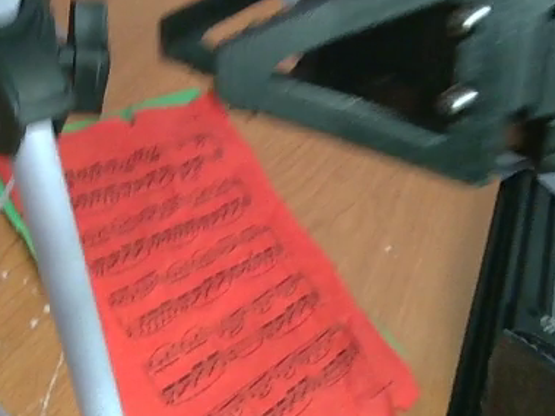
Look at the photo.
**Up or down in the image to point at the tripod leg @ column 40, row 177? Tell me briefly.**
Up, in the image.

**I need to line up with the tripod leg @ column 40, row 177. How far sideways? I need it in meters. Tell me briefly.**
Approximately 0.036 m to the left.

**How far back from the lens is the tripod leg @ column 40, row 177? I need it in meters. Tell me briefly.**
Maybe 0.118 m.

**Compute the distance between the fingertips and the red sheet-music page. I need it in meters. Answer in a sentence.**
I'd put it at 0.309 m.

